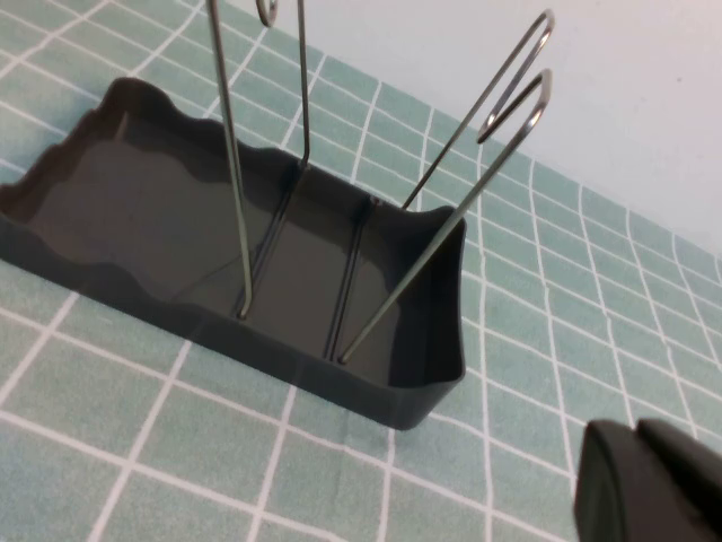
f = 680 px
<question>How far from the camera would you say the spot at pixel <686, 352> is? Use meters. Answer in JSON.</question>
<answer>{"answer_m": 0.517}</answer>
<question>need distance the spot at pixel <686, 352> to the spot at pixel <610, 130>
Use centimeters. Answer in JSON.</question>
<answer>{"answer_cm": 20.5}</answer>
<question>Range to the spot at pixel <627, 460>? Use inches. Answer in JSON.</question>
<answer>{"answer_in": 3.9}</answer>
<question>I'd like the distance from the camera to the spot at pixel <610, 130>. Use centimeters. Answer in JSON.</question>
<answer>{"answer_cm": 59.9}</answer>
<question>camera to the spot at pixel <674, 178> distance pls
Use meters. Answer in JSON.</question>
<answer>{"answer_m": 0.627}</answer>
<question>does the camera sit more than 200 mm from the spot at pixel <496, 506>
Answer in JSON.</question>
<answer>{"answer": true}</answer>
